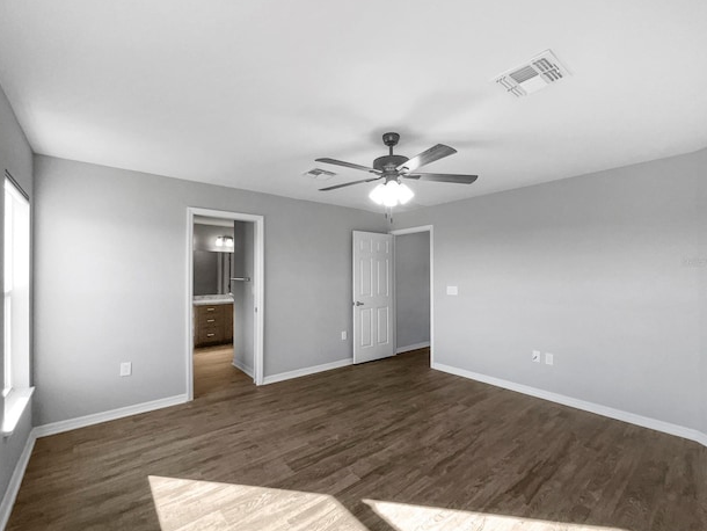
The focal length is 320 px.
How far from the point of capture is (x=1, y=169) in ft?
5.97

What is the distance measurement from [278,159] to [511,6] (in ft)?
7.00

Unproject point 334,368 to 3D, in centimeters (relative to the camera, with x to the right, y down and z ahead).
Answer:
(-28, 151, 469)

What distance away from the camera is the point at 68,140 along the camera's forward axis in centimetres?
251

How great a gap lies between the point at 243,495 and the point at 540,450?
7.39 feet

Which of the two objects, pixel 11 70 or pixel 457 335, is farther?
pixel 457 335

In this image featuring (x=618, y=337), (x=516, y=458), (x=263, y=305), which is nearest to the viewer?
(x=516, y=458)

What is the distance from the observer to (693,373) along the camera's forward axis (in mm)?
2703

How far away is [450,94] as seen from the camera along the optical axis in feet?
6.07

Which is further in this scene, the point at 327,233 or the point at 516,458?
the point at 327,233

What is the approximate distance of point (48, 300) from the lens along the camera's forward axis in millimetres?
2814

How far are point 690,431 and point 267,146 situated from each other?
4.31 meters

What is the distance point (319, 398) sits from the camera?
142 inches

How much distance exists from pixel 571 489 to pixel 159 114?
365 cm

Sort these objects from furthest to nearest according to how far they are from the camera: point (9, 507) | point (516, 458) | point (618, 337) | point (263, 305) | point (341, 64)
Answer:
point (263, 305)
point (618, 337)
point (516, 458)
point (9, 507)
point (341, 64)

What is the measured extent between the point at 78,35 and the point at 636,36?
8.11ft

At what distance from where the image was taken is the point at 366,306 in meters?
5.00

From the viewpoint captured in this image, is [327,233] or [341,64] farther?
[327,233]

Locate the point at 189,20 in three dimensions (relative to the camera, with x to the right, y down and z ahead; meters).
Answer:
(-0.67, -1.01, 1.30)

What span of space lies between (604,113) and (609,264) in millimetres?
1733

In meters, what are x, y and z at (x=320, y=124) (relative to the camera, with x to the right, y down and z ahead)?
(-0.23, -0.99, 2.23)

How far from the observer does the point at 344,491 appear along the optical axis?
81.6 inches

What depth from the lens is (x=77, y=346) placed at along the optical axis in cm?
293
